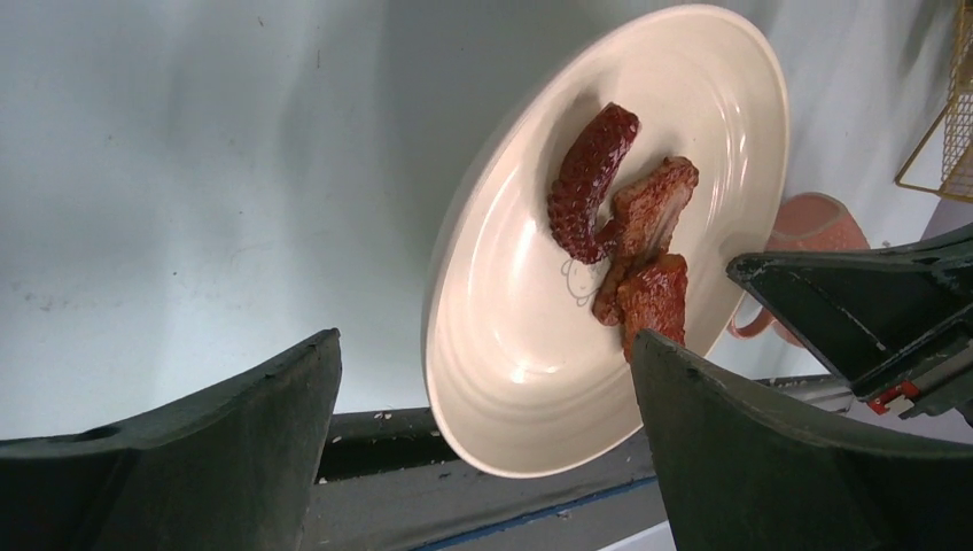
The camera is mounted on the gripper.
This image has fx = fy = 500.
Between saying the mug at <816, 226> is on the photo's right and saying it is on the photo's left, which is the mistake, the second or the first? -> the second
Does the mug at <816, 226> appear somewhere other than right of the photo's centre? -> no
